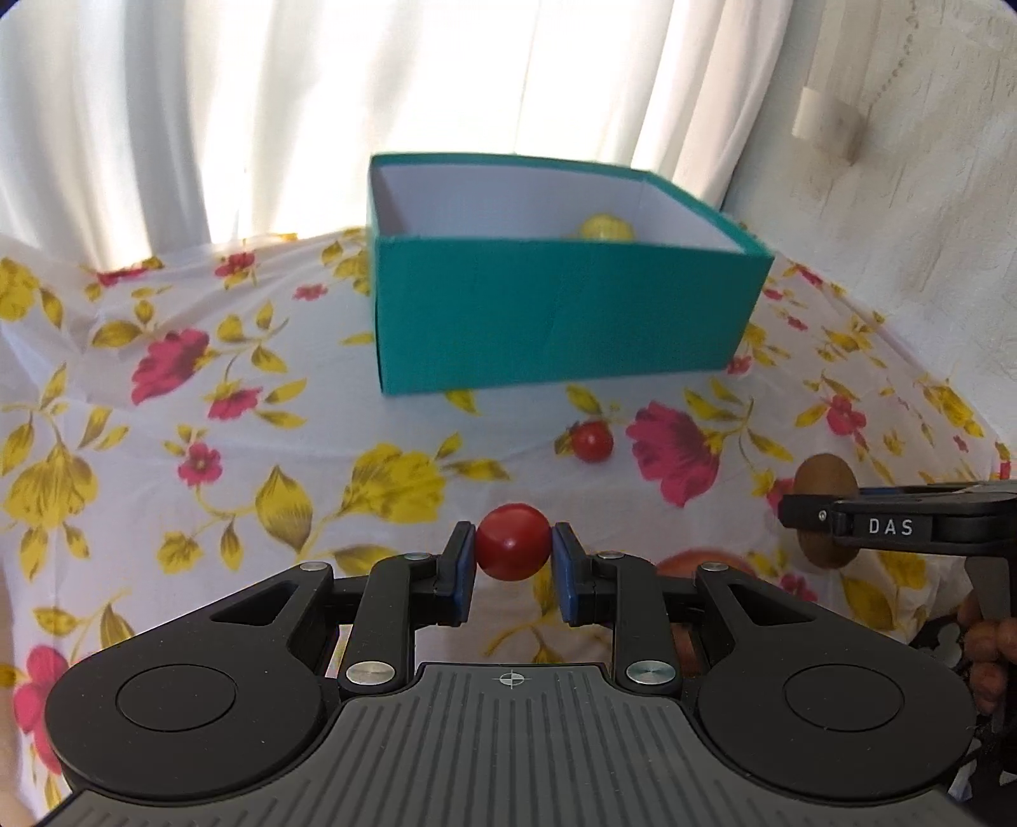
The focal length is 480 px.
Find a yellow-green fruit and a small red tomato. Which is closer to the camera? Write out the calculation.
Yellow-green fruit: at (605, 228), depth ≈ 43.0 cm
Small red tomato: at (513, 535), depth ≈ 13.3 cm
Comparison: 13.3 < 43.0
Closer to the camera: small red tomato
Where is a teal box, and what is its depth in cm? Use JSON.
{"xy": [489, 291], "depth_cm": 26.3}
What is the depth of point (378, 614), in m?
0.076
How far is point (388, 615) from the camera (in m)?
0.076
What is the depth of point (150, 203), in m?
0.332
